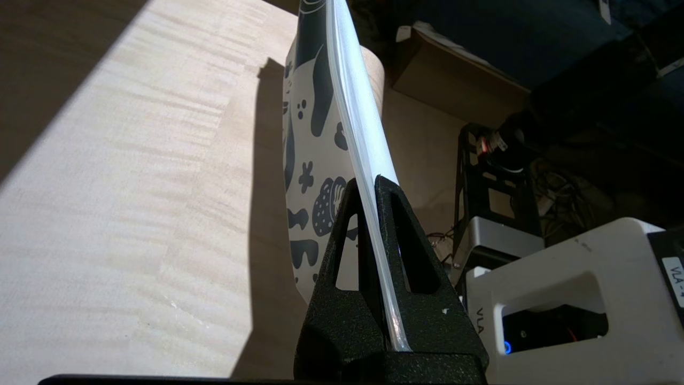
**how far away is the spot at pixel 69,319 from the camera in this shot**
Approximately 152 mm

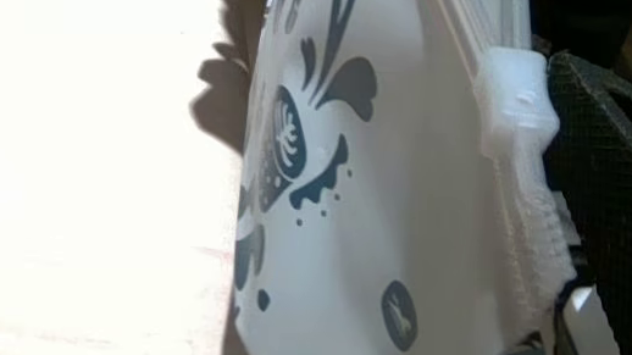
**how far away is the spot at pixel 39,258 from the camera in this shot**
Approximately 303 mm

